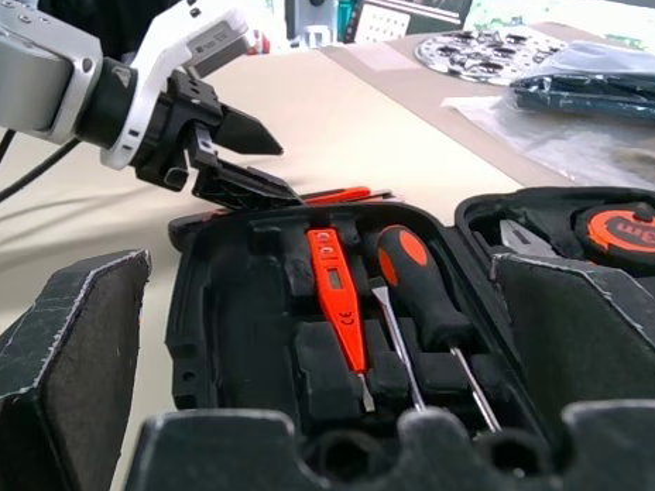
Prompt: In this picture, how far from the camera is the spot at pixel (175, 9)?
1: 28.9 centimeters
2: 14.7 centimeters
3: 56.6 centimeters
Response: 1

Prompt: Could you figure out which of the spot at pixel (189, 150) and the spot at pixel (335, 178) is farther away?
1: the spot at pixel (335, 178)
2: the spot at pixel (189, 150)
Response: 1

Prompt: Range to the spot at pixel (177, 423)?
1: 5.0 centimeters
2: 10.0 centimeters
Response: 1

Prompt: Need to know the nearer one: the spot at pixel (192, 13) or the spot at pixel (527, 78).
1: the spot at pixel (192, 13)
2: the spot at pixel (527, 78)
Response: 1

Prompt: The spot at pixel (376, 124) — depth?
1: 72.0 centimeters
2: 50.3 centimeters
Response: 2

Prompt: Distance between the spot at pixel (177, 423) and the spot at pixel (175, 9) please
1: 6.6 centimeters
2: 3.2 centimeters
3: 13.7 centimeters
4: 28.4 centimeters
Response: 4

